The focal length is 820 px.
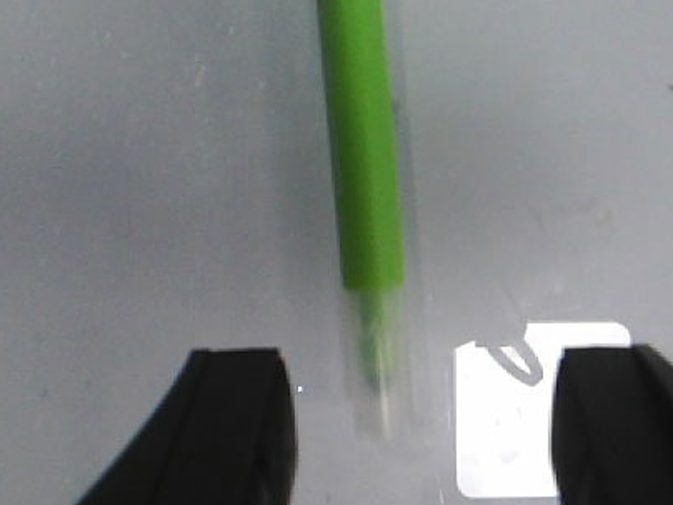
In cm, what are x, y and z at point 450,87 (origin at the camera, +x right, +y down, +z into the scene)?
(3.0, -4.3, 20.9)

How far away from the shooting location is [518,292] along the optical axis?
214 millimetres

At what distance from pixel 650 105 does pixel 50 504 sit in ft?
0.611

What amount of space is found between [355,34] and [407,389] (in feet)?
0.304

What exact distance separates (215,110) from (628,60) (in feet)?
0.354

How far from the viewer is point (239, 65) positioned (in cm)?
21.1

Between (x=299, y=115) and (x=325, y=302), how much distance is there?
0.161ft

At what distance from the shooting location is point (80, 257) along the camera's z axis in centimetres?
21.8

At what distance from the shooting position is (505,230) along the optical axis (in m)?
0.212

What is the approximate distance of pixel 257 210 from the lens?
21.5cm

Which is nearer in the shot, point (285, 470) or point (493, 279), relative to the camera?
point (285, 470)

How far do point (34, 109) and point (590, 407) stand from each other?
0.548 ft

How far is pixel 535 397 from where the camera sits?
8.53 inches

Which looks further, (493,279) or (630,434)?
(493,279)

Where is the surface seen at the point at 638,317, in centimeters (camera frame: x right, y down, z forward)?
(7.9, 1.7, 21.2)

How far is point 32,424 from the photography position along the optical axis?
224mm

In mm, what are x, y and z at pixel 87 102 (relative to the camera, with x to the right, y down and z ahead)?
(-63, -38, 214)

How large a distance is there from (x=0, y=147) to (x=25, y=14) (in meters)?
0.034

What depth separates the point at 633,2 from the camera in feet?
0.668

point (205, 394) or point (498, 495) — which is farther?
point (498, 495)

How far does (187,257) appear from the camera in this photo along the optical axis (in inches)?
8.55
